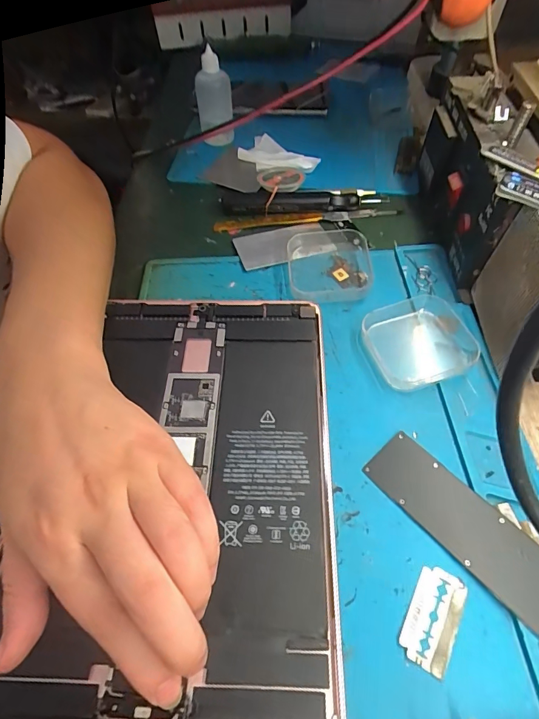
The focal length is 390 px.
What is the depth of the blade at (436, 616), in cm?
18.8
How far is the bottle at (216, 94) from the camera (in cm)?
41.4
